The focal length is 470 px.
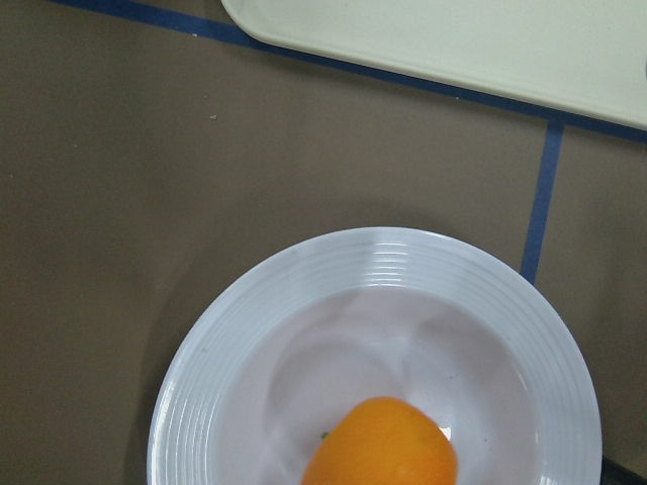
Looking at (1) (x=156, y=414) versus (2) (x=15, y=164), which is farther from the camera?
(2) (x=15, y=164)

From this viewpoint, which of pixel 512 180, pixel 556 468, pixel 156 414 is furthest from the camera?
pixel 512 180

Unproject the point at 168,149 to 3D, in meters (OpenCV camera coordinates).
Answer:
(-0.084, -0.052, 0.254)

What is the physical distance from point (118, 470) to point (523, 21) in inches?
13.16

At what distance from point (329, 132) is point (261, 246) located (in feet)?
0.240

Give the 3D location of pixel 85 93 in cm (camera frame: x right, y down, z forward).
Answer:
(-12.7, -8.1, 25.0)

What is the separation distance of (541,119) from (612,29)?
0.224 feet

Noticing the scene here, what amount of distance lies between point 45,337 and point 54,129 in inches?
4.36

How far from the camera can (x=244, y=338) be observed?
0.223m

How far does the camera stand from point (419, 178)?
0.870ft

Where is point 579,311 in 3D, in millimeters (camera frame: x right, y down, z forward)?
(149, 39, 273)

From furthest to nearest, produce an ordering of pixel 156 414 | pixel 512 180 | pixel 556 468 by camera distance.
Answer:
pixel 512 180
pixel 556 468
pixel 156 414

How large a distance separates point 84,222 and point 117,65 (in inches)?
3.41

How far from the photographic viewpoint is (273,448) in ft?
0.789

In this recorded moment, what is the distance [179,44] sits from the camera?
0.834 feet

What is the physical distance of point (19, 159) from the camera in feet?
0.812

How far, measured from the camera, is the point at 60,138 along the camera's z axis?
24.9 cm

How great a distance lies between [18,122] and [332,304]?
19.1 centimetres

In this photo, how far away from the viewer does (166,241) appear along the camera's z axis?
0.253m

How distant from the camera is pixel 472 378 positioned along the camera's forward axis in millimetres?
252

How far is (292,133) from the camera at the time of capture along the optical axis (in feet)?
0.851

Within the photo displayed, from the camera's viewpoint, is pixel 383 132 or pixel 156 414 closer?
pixel 156 414

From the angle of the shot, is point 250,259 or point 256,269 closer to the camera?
point 256,269
